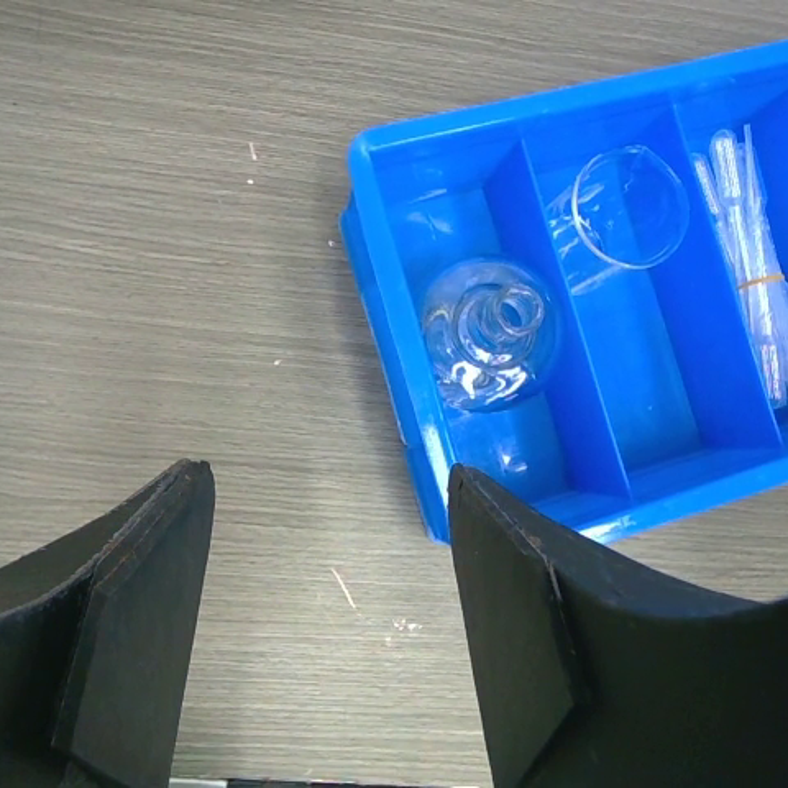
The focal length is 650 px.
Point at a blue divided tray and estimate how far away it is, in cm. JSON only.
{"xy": [654, 427], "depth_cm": 36.5}
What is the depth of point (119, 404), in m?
0.34
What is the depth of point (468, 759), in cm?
34.0
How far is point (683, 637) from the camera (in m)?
0.05
